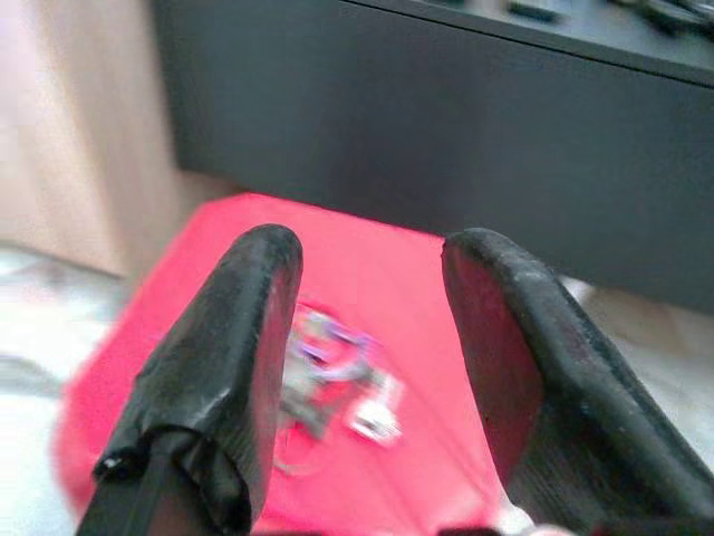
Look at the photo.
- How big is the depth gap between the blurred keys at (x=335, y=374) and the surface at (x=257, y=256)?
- 8.1 inches.
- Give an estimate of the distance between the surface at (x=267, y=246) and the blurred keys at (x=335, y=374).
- 8.5 inches.
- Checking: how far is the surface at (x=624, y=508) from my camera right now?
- 2.3 inches.
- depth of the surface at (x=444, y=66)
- 22.5 inches.
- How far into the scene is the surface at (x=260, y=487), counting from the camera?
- 2.7 inches.
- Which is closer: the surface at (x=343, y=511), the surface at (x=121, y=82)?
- The surface at (x=343, y=511).
